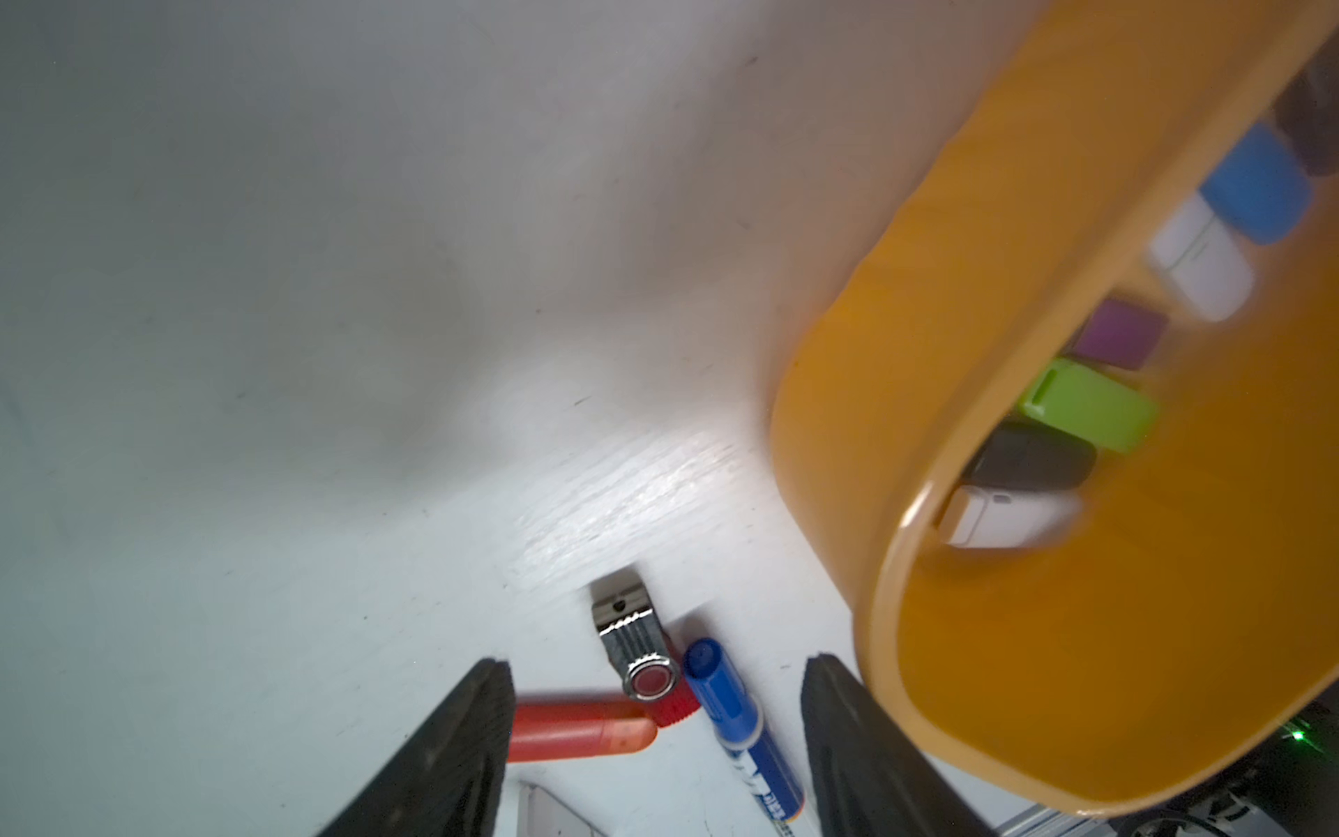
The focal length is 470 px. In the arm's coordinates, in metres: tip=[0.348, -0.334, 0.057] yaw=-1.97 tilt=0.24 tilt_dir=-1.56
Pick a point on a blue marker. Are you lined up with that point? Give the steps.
Blue marker: pixel (730, 713)
Spot straight below the gripper: (632, 540)
Error right in the picture ~ 0.029 m
Error up in the picture ~ -0.058 m
Picture right, in the arm's axes = (cos(yaw), sin(yaw)) = (cos(-1.97), sin(-1.97)) = (-0.389, -0.921)
Picture up, in the arm's axes = (-sin(yaw), cos(yaw)) = (0.921, -0.389)
Move = error right * picture right + error up * picture up = 0.029 * (-0.389, -0.921) + (-0.058) * (0.921, -0.389) = (-0.065, -0.004) m
Goal = tip + move = (0.348, -0.334) + (-0.065, -0.004) = (0.283, -0.338) m
Distance to move = sqrt((-0.065)**2 + (-0.004)**2) = 0.065 m
Lined up (within 0.02 m)? 0.065 >= 0.02, so no
